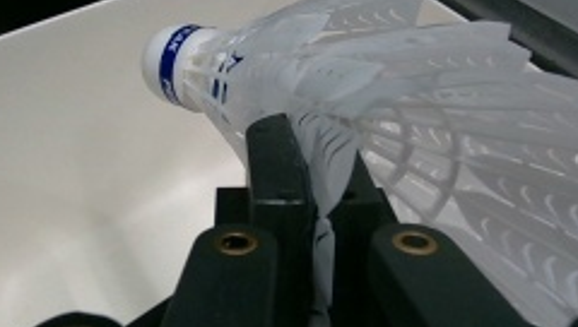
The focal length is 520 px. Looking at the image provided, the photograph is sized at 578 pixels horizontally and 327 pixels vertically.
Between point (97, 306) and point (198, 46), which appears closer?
point (198, 46)

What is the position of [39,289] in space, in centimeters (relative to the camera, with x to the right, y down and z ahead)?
(-14.2, 7.2, 29.0)

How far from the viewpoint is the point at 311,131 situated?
99 millimetres

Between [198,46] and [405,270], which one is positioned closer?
[405,270]

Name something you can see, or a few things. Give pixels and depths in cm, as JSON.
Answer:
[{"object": "blue-banded cork", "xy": [174, 63], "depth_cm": 15.3}, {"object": "thin plastic feathers", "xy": [434, 140], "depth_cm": 13.2}]

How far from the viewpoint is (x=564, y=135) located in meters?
0.128

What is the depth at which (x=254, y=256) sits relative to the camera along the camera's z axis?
69 mm

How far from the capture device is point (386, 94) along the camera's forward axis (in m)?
0.121

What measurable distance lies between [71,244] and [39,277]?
0.082 ft

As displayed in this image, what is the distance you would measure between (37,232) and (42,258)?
1.7 cm

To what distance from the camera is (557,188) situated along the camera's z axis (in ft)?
0.418

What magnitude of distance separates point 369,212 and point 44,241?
0.271 metres

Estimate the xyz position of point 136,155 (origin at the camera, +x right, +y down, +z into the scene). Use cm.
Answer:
(-9.2, -0.5, 30.7)

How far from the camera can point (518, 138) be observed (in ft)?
0.428

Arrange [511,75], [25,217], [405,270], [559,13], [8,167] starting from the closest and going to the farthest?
[405,270] < [511,75] < [8,167] < [25,217] < [559,13]

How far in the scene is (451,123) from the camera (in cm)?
13.2

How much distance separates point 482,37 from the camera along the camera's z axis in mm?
135

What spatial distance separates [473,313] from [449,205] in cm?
7.4
